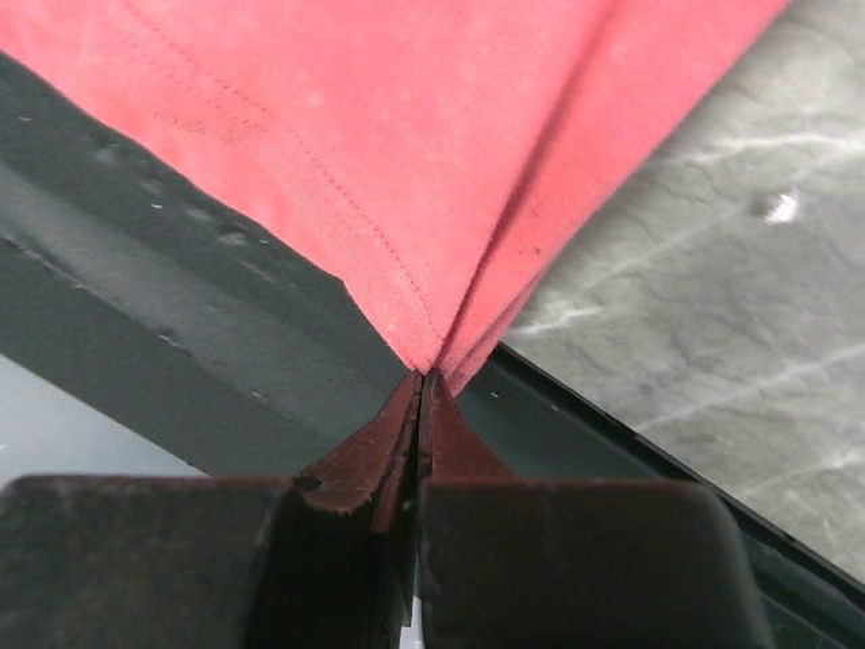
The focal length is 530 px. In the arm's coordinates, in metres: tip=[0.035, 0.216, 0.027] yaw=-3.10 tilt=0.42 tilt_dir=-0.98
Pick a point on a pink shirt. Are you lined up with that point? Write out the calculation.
Pink shirt: pixel (337, 123)
Spot straight below the gripper: (439, 355)
Offset right in the picture ≈ -0.025 m
Offset up in the picture ≈ 0.067 m
Picture right, in the arm's axes = (cos(yaw), sin(yaw)) = (cos(-3.10), sin(-3.10)) = (-0.999, -0.042)
Picture up, in the arm's axes = (-sin(yaw), cos(yaw)) = (0.042, -0.999)
Move = offset right · picture right + offset up · picture up = -0.025 · (-0.999, -0.042) + 0.067 · (0.042, -0.999) = (0.028, -0.066) m
Target = tip + move = (0.035, 0.216) + (0.028, -0.066) = (0.063, 0.150) m
Length of the move = √(0.028² + (-0.066)²) = 0.072 m
Lined up (within 0.02 m)? 0.072 ≥ 0.02, so no
